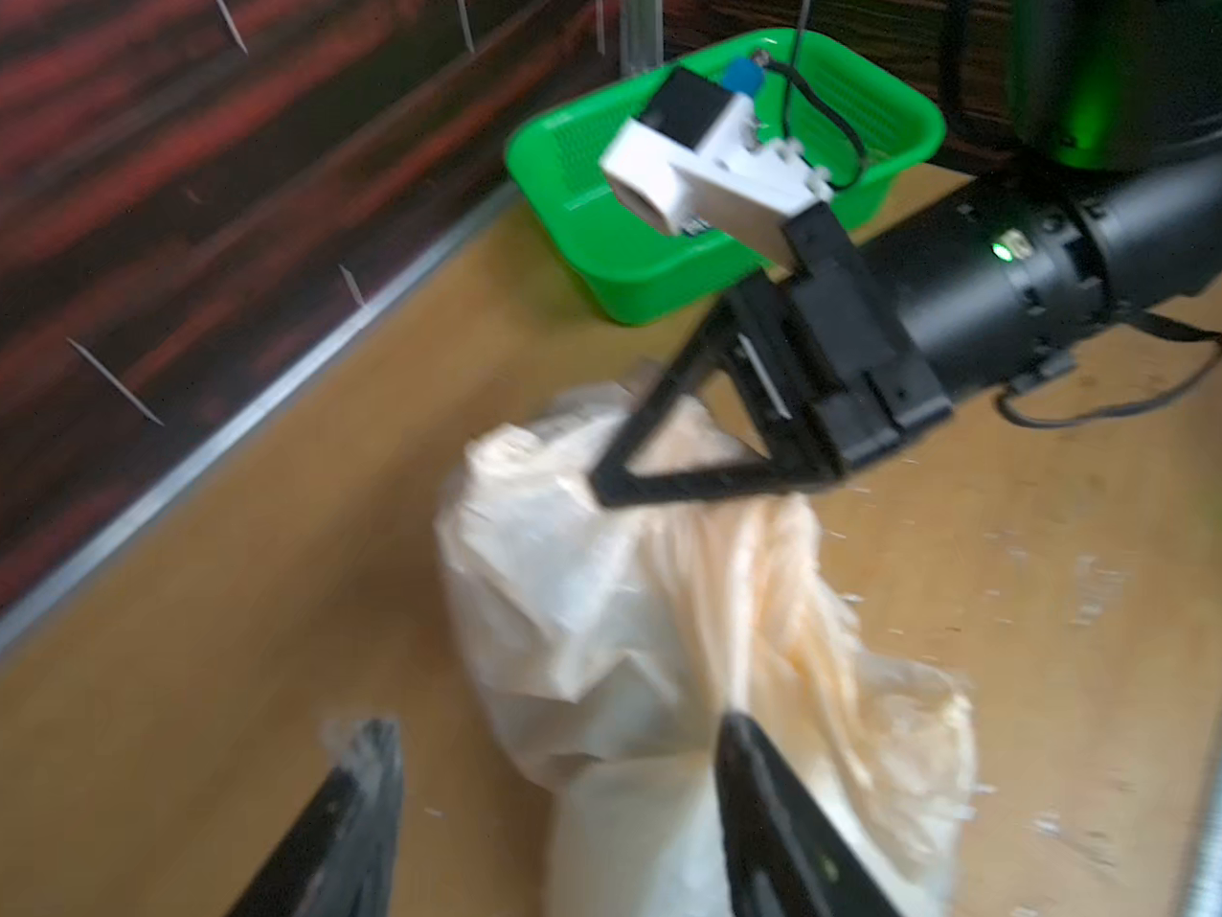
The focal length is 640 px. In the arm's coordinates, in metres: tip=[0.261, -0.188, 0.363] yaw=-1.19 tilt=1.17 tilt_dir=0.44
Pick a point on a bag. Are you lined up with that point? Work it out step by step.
Bag: pixel (642, 619)
Going straight down, the gripper lands at: (647, 902)
Offset right in the image ≈ 0.015 m
Offset up in the image ≈ 0.056 m
Image right, in the arm's axes = (cos(yaw), sin(yaw)) = (cos(-1.19), sin(-1.19)) = (0.372, -0.928)
Image up, in the arm's axes = (-sin(yaw), cos(yaw)) = (0.928, 0.372)
Move = offset right · image right + offset up · image up = 0.015 · (0.372, -0.928) + 0.056 · (0.928, 0.372) = (0.058, 0.007) m
Target = tip + move = (0.261, -0.188) + (0.058, 0.007) = (0.319, -0.181) m
Distance to move = √(0.058² + 0.007²) = 0.058 m
Lined up (within 0.02 m)? 0.058 ≥ 0.02, so no
